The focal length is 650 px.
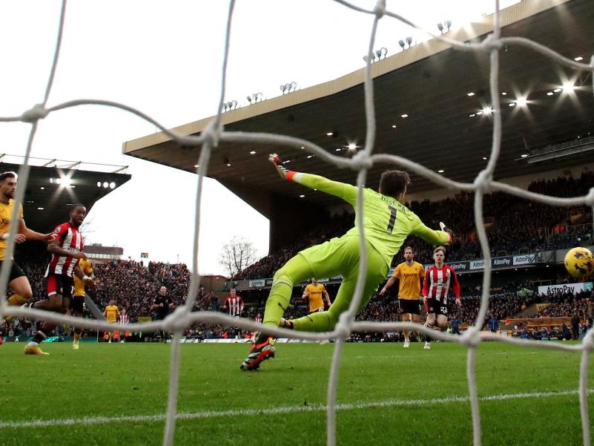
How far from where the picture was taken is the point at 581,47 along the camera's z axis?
1920 centimetres

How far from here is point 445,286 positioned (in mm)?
11696

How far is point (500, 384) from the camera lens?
16.0ft

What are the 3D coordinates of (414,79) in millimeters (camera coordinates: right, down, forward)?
(3777, -4621, 21166)

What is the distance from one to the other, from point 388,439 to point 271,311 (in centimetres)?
232

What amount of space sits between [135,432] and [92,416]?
50 centimetres

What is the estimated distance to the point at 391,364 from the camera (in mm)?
7155

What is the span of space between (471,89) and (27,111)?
21673mm

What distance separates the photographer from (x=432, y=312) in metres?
11.8

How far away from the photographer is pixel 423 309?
28.4m

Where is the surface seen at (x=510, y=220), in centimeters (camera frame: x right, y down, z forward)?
(1027, -14, 3172)

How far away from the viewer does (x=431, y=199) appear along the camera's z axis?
3657 centimetres

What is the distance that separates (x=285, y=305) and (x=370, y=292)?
67 centimetres

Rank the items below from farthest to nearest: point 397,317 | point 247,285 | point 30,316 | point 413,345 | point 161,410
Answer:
point 247,285 > point 397,317 > point 413,345 > point 161,410 > point 30,316

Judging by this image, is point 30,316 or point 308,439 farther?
point 308,439

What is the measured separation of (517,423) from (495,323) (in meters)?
24.3

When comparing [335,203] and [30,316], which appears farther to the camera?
[335,203]

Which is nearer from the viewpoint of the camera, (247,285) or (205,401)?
(205,401)

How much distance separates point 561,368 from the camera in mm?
6472

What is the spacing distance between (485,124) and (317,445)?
2463cm

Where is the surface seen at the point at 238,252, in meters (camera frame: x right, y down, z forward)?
(-4.46, 2.26, 49.40)

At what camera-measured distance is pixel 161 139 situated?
2722cm

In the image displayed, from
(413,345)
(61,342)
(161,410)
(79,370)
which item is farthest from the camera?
(61,342)
